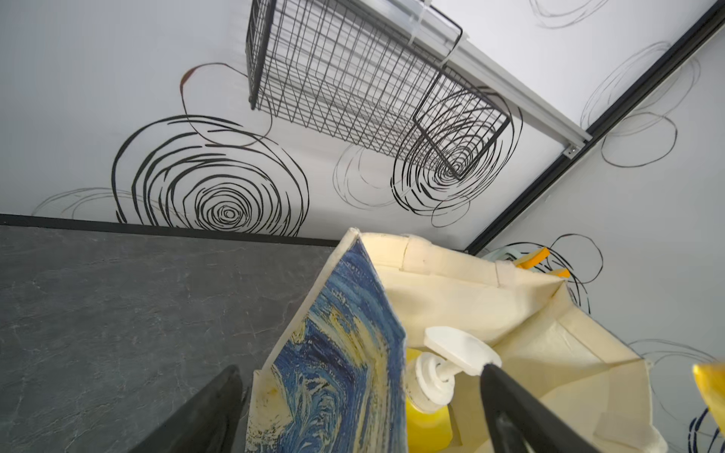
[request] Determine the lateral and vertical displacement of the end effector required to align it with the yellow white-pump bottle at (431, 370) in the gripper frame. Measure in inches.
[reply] Right by 2.1in, then down by 3.2in.
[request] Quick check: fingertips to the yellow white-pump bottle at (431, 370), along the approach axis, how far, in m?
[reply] 0.060m.
